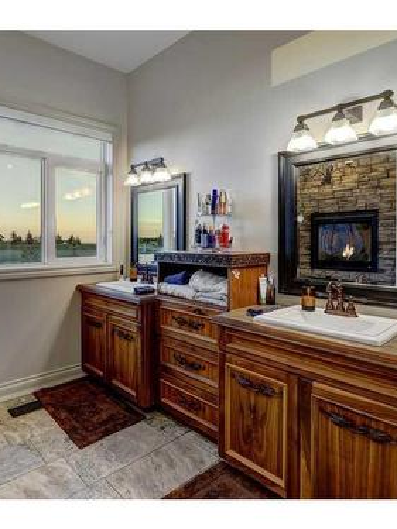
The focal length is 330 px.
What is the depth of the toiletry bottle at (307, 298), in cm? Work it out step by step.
Endpoints: (308, 284), (308, 311)
Physical size ≈ 14.8 cm
Size in the image = 311 − 284 = 27 px
Depth = focal length × physical size / size in the image = 330 × 14.8 / 27 = 180.9 cm
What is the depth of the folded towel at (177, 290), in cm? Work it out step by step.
Endpoints: (157, 286), (195, 293)
Physical size ≈ 26.3 cm
Size in the image = √((195 − 157)² + (293 − 286)²) = 39 px
Depth = focal length × physical size / size in the image = 330 × 26.3 / 39 = 222.5 cm
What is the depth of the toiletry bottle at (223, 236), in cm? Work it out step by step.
Endpoints: (224, 224), (224, 248)
Physical size ≈ 17.2 cm
Size in the image = 248 − 224 = 24 px
Depth = focal length × physical size / size in the image = 330 × 17.2 / 24 = 236.5 cm
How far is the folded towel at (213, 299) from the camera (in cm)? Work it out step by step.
Endpoints: (195, 293), (227, 301)
Physical size ≈ 20.6 cm
Size in the image = √((227 − 195)² + (301 − 293)²) = 33 px
Depth = focal length × physical size / size in the image = 330 × 20.6 / 33 = 206.0 cm
